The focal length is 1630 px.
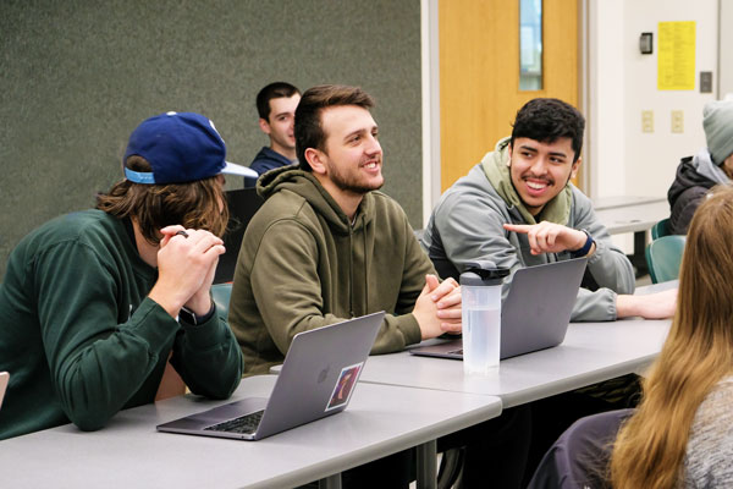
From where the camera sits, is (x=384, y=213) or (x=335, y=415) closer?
(x=335, y=415)

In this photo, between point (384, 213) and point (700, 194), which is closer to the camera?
point (384, 213)

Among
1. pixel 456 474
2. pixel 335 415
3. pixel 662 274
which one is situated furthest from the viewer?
pixel 662 274

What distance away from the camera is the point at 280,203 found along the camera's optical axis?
3733 mm

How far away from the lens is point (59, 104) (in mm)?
6292

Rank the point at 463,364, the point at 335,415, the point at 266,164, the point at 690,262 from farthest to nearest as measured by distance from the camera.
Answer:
the point at 266,164 → the point at 463,364 → the point at 335,415 → the point at 690,262

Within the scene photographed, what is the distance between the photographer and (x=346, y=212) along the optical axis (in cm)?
392

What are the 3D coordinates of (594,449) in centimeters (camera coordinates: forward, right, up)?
(219, 31, -28)

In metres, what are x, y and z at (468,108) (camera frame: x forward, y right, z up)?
(9.12, 0.57, 0.76)

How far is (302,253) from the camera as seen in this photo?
3575 millimetres

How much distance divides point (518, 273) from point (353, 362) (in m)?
0.56

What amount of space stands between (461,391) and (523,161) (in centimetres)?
148

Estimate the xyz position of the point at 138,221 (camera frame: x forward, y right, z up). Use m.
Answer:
(2.92, -0.41, 0.04)

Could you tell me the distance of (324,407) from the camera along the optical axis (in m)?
2.76

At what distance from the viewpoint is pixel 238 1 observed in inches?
284

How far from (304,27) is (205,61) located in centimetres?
72

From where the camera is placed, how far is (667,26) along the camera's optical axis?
10.2m

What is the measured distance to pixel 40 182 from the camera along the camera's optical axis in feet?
20.5

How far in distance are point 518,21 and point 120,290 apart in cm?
684

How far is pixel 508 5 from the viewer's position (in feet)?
30.5

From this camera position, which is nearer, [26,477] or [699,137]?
[26,477]

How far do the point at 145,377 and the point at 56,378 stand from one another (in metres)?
0.16

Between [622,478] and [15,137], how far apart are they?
14.5 feet
